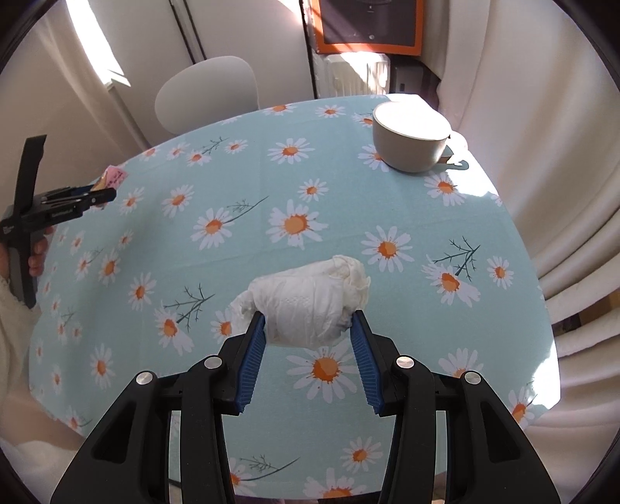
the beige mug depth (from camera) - 0.224 m.
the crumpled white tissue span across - 0.045 m.
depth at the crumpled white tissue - 0.112 m.
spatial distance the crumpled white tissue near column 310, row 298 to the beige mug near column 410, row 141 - 0.220 m.
